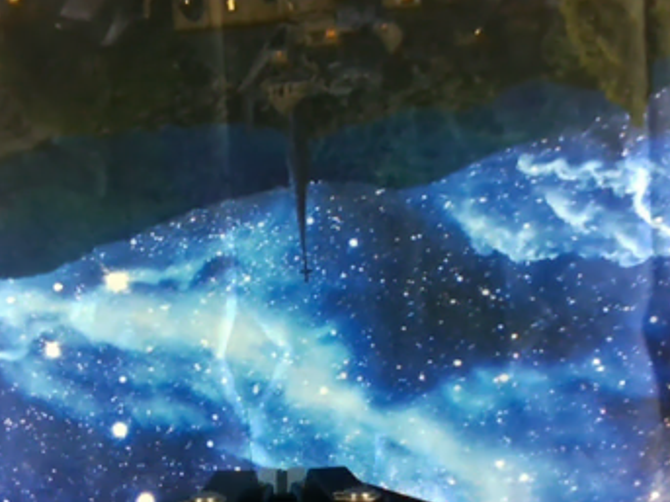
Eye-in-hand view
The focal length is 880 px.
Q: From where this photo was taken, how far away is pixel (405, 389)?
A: 45.0 centimeters
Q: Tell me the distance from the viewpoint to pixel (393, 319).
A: 44.7 centimeters
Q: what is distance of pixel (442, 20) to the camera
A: 43.6 centimeters
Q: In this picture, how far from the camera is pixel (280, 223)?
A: 44.2 centimeters
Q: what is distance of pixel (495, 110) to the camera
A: 44.0 centimeters
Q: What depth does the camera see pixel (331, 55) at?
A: 43.6 centimeters
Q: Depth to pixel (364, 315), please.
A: 44.7 centimeters
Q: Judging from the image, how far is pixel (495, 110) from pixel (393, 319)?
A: 11.5 centimeters
